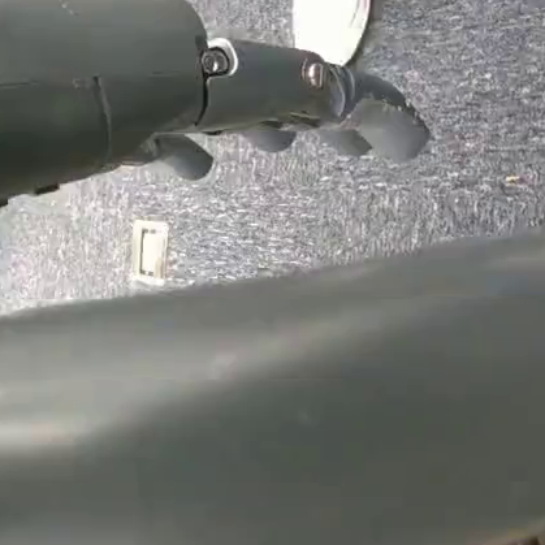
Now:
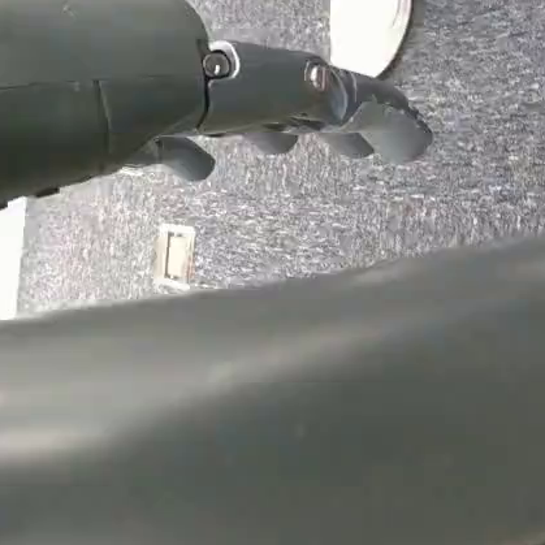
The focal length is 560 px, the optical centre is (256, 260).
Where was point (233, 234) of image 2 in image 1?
[205, 229]
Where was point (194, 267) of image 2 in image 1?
[168, 262]
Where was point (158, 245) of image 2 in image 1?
[132, 241]
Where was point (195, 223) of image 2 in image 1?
[168, 218]
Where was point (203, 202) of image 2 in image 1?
[175, 197]
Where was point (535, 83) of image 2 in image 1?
[487, 73]
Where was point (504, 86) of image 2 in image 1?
[458, 76]
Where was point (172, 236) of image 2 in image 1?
[146, 232]
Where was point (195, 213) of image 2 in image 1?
[168, 209]
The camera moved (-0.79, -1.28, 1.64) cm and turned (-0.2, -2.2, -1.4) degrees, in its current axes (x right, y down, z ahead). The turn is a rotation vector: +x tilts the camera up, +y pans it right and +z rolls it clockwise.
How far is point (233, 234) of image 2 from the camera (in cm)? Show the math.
Same point in image 1: (205, 229)
Lens distortion: small
With the camera's turn undone = (205, 229) rotated by (0.2, 2.2, 1.4) degrees = (227, 226)
Disparity in y = 226 - 234 = -8 px, too small to triangulate
Depth ≈ 73.0 cm
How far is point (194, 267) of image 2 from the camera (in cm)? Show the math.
Same point in image 1: (168, 262)
Lens distortion: small
With the camera's turn undone = (168, 262) rotated by (0.2, 2.2, 1.4) degrees = (190, 258)
Disparity in y = 258 - 267 = -9 px, too small to triangulate
Depth ≈ 78.7 cm
